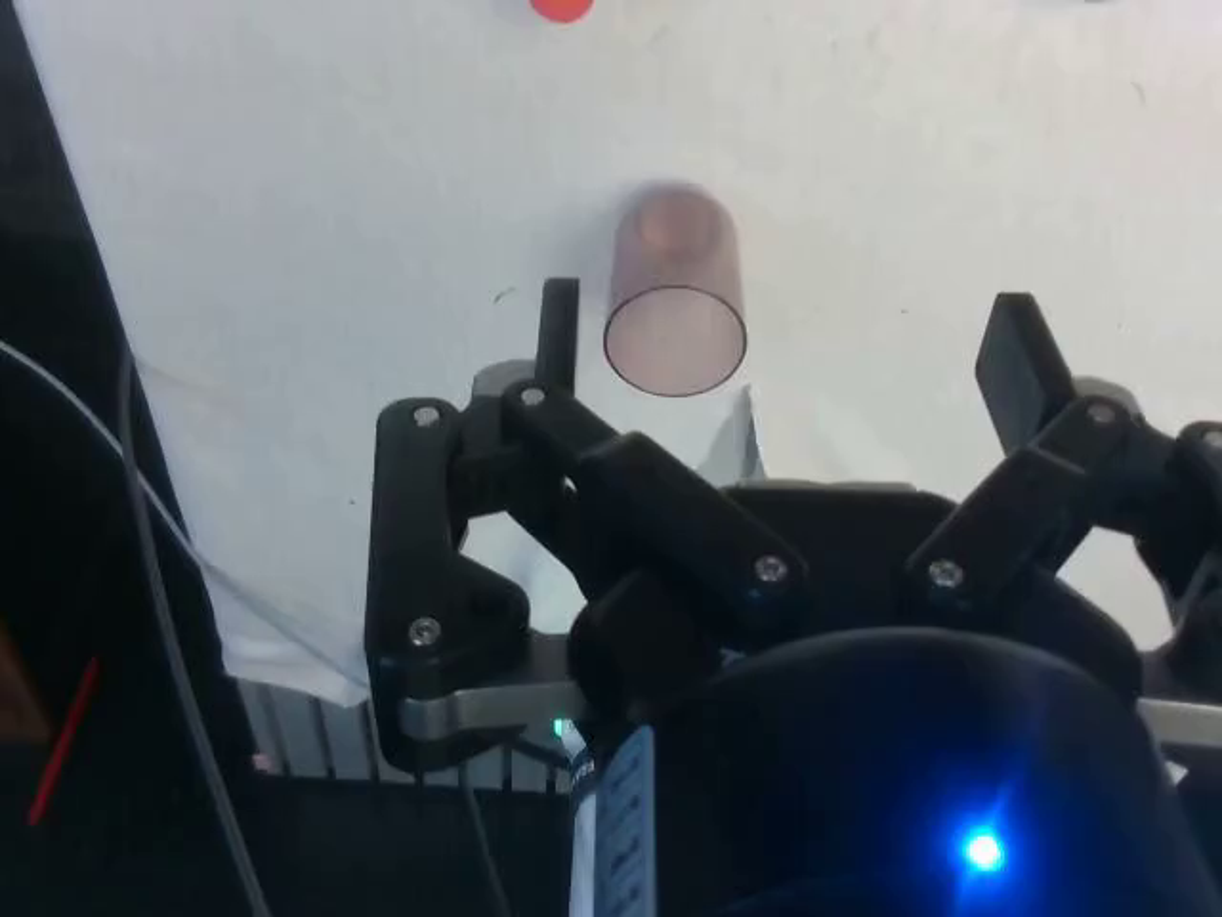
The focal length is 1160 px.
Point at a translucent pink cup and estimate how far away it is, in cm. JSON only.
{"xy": [676, 289], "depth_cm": 53.2}
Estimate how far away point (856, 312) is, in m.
0.65
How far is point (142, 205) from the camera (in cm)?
62.7
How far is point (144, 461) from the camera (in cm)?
77.9
